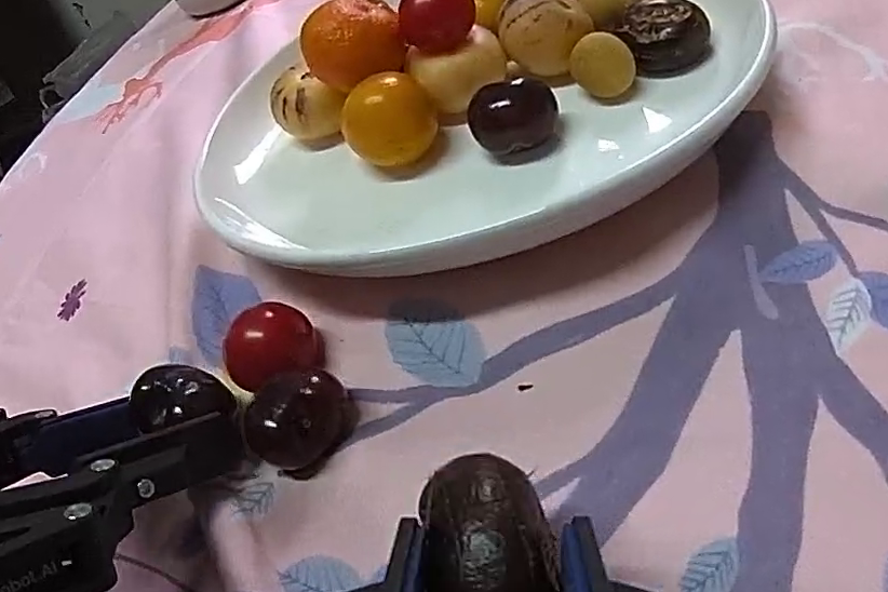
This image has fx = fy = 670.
The red tomato located at x=439, y=13 is the destination. Which way should the dark purple fruit located at x=300, y=413 be pushed: left or right?
right

Judging by the image, which way, down or up, should the red tomato located at x=439, y=13 go to reach the dark purple fruit located at x=300, y=413?
down

With the gripper fingers opening to 1 centimetre, is the dark purple fruit located at x=300, y=413 narrow enough to fit between them?
nope

